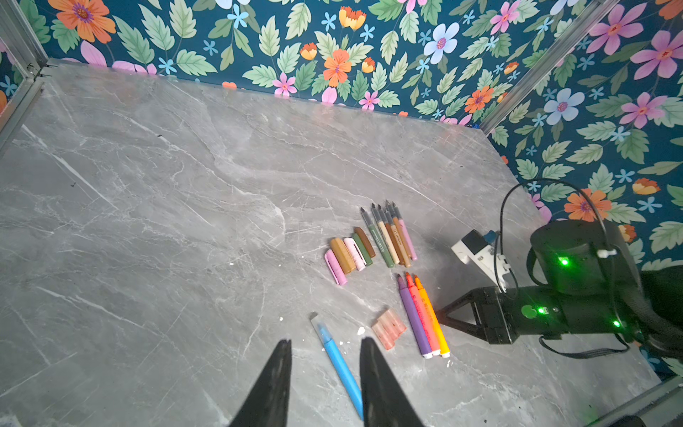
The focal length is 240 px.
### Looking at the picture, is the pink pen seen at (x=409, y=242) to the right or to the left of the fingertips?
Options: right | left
right

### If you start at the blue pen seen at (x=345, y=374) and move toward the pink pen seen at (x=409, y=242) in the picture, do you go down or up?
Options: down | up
up

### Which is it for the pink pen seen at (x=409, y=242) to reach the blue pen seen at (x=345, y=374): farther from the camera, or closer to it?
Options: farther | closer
closer

